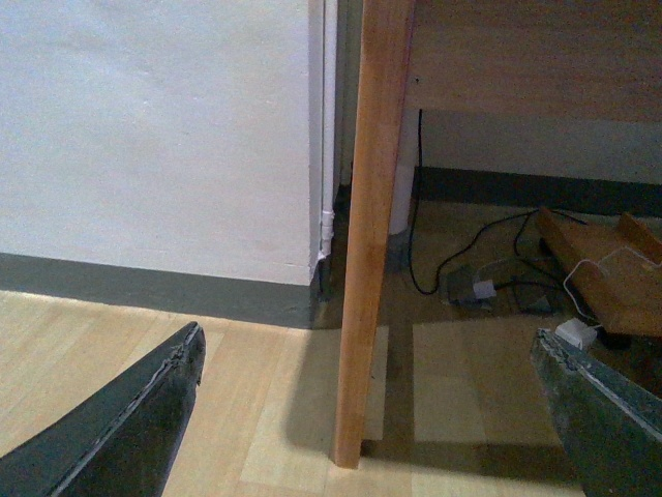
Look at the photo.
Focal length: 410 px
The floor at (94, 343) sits 0.828 metres from the camera.
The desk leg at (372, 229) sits 0.388 metres from the camera.
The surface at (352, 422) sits 0.541 metres from the camera.
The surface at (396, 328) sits 0.881 metres from the camera.
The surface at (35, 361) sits 0.777 metres from the camera.
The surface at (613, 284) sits 0.816 metres from the camera.
